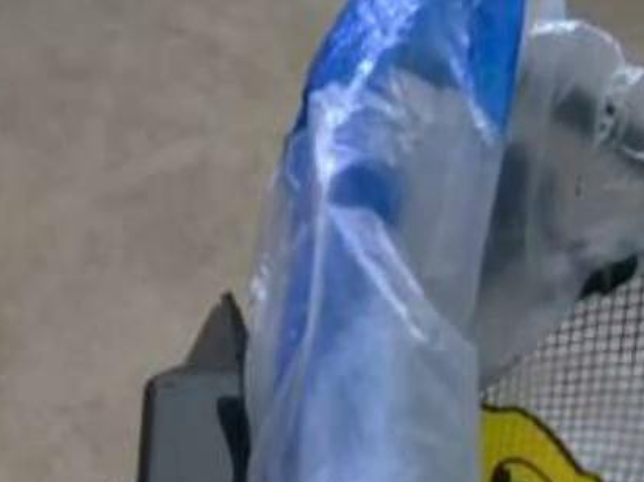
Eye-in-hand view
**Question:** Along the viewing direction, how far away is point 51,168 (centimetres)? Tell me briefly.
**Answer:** Roughly 94.2 centimetres.

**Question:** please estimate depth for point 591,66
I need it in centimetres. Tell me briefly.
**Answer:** Roughly 16.7 centimetres from the viewpoint.

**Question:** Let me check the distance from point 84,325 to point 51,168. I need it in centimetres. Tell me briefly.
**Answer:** Close to 28.6 centimetres.

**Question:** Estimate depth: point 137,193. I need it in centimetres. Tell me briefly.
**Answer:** 91.5 centimetres, roughly.

